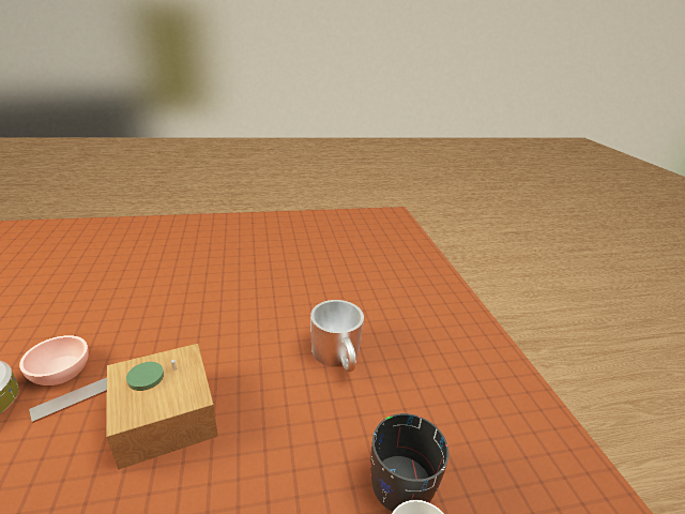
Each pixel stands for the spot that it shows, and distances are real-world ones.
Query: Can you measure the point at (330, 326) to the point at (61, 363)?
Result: roughly 363 mm
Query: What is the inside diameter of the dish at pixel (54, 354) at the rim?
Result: roughly 67 mm
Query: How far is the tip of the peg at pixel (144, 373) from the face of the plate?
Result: roughly 6 mm
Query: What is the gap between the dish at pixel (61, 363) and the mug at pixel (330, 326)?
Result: roughly 291 mm
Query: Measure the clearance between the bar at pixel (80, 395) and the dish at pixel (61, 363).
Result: roughly 19 mm
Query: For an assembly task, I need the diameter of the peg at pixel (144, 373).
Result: roughly 38 mm
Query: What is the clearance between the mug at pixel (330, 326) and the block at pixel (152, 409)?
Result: roughly 146 mm
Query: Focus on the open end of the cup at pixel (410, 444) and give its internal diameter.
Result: roughly 70 mm
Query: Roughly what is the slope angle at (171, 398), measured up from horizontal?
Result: roughly 0 deg
